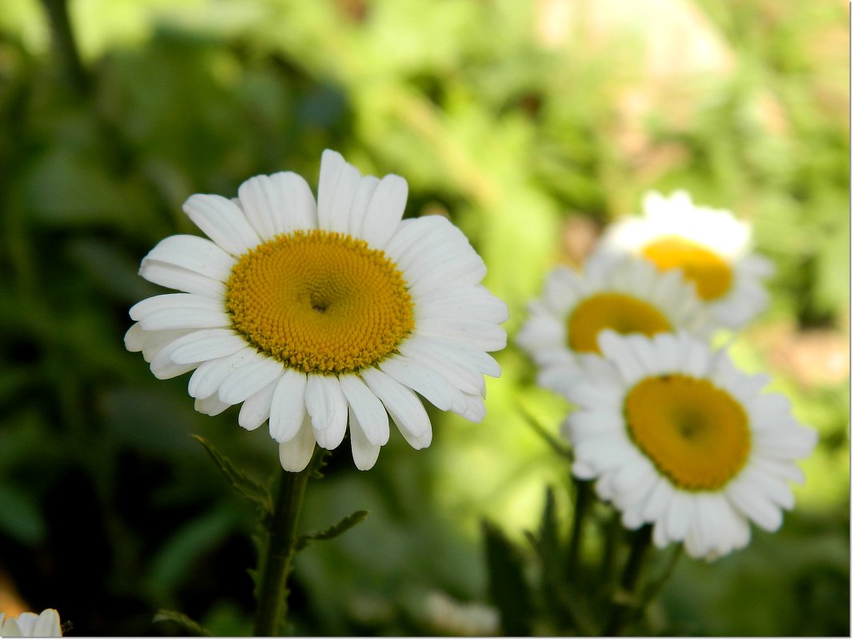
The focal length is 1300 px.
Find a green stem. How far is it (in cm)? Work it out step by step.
Pixel: (280, 553)
Opposite edges: (265, 635), (293, 473)
Span in pixels = sqrt((293 - 265)^2 + (635 - 473)^2) = 164 px
True span: about 2.3 cm
Depth = focal length * true span / span in pixels = 1300 * 2.3 / 164 = 18.2 cm
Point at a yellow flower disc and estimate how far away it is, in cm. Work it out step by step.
Pixel: (320, 302)
Opposite edges: (228, 284), (414, 319)
Span in pixels = sqrt((414 - 228)^2 + (319 - 284)^2) = 189 px
True span: about 2.7 cm
Depth = focal length * true span / span in pixels = 1300 * 2.7 / 189 = 18.6 cm
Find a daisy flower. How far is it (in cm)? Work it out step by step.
Pixel: (321, 311)
Opposite edges: (140, 272), (504, 342)
Span in pixels = sqrt((504 - 140)^2 + (342 - 272)^2) = 371 px
True span: about 5.1 cm
Depth = focal length * true span / span in pixels = 1300 * 5.1 / 371 = 17.9 cm
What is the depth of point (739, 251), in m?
0.299
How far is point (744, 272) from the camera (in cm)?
29.1
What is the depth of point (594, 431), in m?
0.215
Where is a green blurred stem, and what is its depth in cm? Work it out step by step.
Pixel: (578, 524)
Opposite edges: (570, 578), (585, 481)
Span in pixels = sqrt((585 - 570)^2 + (578 - 481)^2) = 98 px
True span: about 1.8 cm
Depth = focal length * true span / span in pixels = 1300 * 1.8 / 98 = 23.9 cm
